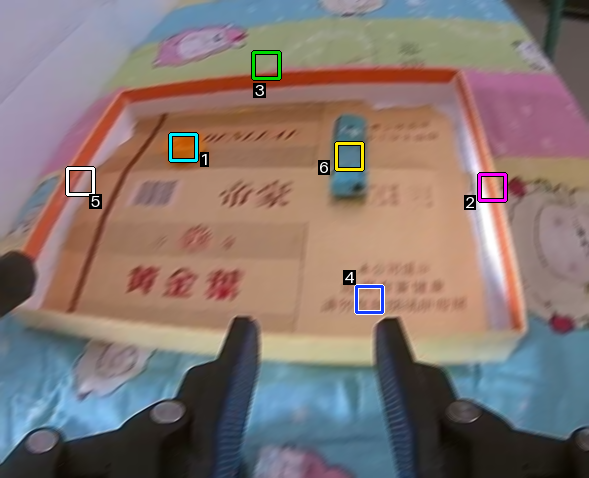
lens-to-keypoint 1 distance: 318 millimeters.
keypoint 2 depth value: 230 millimeters.
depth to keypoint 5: 310 millimeters.
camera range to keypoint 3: 410 millimeters.
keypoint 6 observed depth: 281 millimeters.
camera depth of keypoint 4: 230 millimeters.
